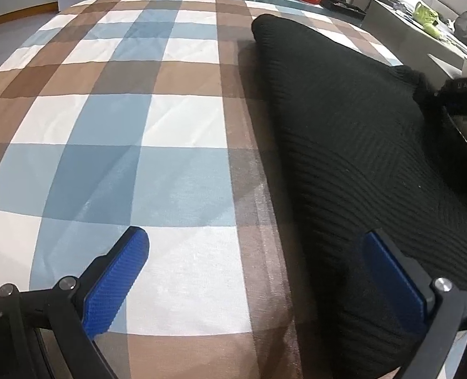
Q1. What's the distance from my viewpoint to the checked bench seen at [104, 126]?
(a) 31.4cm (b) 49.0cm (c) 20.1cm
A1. (c) 20.1cm

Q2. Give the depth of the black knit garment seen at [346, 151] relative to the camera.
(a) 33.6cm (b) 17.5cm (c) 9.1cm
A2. (b) 17.5cm

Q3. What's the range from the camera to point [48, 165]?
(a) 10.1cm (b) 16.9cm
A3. (b) 16.9cm

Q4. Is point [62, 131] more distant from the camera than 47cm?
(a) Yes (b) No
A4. (b) No

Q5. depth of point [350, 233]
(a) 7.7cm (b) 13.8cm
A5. (b) 13.8cm

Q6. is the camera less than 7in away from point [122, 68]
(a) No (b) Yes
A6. (a) No

